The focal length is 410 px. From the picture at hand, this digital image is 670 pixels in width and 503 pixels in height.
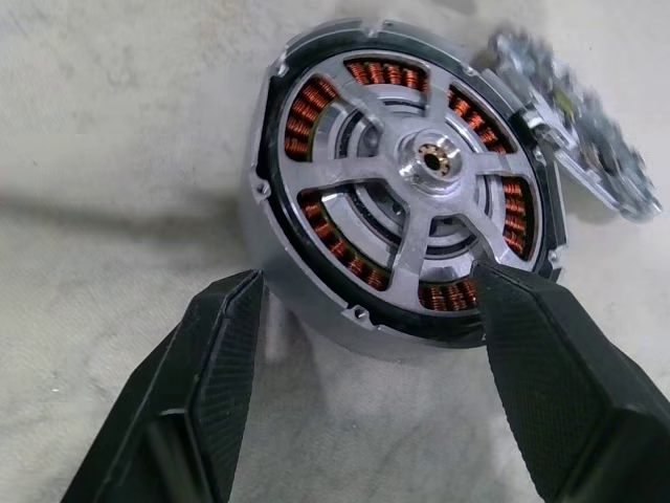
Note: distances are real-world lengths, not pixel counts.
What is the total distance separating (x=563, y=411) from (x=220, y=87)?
0.12 meters

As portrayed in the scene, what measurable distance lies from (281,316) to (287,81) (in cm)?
6.4

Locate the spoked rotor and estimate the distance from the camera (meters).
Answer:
[436,162], 0.116 meters

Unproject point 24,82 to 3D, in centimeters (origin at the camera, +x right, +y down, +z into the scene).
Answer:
(-8.0, -4.4, 10.6)

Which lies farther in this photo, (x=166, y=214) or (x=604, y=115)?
(x=604, y=115)

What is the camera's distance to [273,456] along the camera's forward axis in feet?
0.32

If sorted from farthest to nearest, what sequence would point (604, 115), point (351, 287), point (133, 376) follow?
point (604, 115) → point (351, 287) → point (133, 376)

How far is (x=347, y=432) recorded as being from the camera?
4.20 inches

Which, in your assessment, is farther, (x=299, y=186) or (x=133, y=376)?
(x=299, y=186)

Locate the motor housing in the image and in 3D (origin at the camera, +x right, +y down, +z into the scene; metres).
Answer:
(408, 178), at (0.021, -0.020, 0.111)

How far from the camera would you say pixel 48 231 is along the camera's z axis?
9.7 centimetres

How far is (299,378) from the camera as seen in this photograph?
0.11 m

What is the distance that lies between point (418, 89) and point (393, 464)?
109 millimetres

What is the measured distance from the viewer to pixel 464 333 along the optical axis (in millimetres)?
104

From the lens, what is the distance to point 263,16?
0.14 m

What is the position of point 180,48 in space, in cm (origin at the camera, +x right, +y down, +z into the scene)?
(-4.6, -6.3, 12.7)

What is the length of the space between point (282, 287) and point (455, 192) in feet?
0.18

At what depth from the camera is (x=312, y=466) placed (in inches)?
3.97

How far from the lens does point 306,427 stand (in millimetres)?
103
